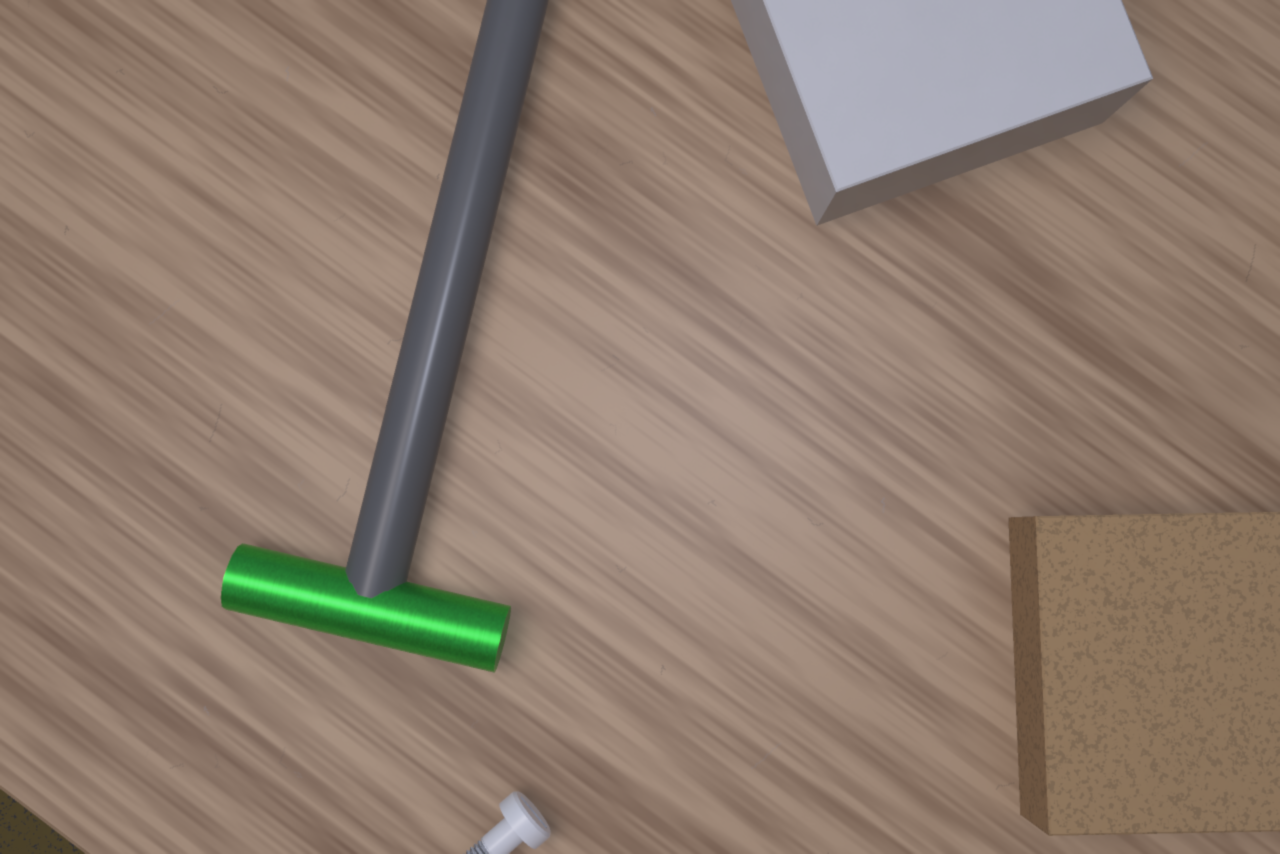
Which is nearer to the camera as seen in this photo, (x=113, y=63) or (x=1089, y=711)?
(x=1089, y=711)

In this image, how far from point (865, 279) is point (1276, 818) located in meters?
0.259

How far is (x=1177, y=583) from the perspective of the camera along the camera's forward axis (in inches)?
19.91

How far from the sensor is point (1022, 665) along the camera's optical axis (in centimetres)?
52.9

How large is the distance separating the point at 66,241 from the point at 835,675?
365 millimetres

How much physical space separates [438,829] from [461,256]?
9.05 inches

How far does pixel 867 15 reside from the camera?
505 millimetres

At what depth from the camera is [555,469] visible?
0.548 m

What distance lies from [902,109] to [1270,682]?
257 millimetres

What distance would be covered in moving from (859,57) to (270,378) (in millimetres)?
268

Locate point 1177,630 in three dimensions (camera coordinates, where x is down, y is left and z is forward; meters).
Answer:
(0.077, -0.203, 0.504)

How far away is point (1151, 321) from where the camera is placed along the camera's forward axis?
553 mm

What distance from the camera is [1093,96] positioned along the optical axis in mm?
503

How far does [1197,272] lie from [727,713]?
0.267 meters

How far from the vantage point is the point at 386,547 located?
520mm

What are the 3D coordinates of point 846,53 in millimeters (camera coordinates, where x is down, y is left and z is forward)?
(-141, -78, 504)

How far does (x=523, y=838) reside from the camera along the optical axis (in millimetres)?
514

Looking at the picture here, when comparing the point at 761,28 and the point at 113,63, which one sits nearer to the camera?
the point at 761,28

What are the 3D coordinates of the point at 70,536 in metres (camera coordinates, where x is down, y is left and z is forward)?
(0.045, 0.233, 0.545)

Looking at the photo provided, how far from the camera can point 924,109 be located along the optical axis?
19.77 inches
